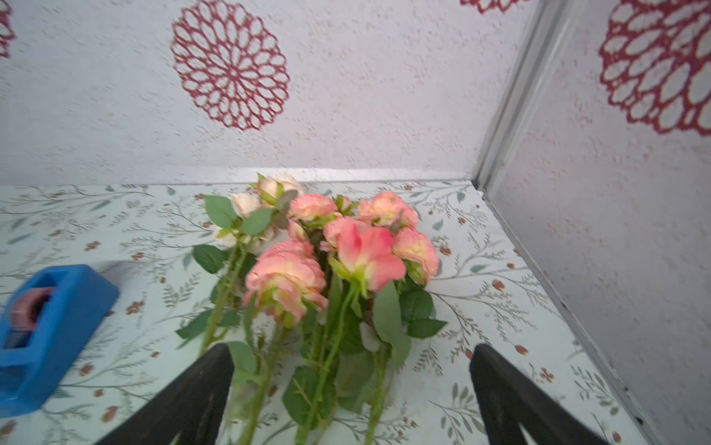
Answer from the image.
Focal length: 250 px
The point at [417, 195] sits 44.8 cm from the camera.
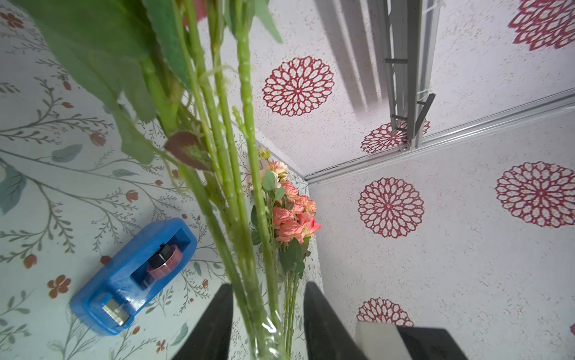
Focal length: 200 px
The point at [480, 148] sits 63.1 cm from the camera.
